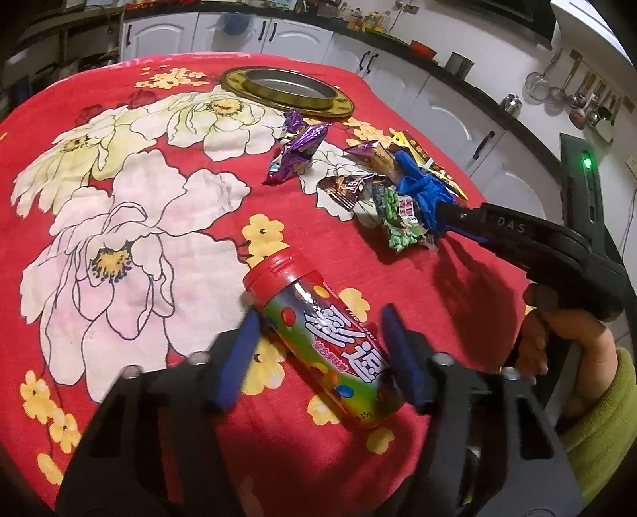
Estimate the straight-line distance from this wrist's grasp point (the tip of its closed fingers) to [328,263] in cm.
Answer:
3.4

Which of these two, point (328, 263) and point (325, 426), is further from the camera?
point (328, 263)

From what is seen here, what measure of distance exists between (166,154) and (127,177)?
3.5 cm

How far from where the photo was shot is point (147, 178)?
13.5cm

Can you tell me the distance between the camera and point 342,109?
0.302 metres

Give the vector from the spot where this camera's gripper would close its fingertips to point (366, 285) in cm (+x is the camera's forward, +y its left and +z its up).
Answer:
(1.8, -3.0, 1.5)

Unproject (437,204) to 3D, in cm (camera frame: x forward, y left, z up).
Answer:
(19.2, -10.3, 4.2)

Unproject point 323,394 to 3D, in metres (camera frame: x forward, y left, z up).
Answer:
(0.104, -0.003, -0.068)

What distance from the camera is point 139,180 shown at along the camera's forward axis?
0.132 m

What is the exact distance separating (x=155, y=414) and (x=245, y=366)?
0.137ft

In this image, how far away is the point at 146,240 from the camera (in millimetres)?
113

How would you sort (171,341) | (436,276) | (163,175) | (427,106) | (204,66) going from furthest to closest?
(427,106) > (204,66) > (436,276) > (163,175) > (171,341)

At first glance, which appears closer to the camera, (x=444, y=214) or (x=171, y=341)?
(x=171, y=341)

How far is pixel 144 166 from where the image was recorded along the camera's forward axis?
13.8 centimetres

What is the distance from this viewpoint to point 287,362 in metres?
0.108

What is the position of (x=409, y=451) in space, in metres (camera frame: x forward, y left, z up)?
(0.094, -0.050, -0.109)

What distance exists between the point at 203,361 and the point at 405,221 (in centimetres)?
16.6

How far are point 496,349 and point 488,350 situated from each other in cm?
1.5

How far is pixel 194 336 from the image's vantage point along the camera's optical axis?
97 mm

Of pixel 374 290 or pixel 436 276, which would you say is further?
pixel 436 276

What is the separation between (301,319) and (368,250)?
0.276 ft

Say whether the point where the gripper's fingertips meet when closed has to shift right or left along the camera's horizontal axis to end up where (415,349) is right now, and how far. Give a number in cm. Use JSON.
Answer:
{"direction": "right", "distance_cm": 3.7}

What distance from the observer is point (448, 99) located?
2.279 feet

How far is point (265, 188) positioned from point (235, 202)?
0.085ft

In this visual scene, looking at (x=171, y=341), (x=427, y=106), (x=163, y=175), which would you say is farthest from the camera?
(x=427, y=106)

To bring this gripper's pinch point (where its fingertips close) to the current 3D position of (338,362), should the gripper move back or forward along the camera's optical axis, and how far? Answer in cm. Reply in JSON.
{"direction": "back", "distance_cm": 3.6}

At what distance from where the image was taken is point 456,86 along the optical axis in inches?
25.14
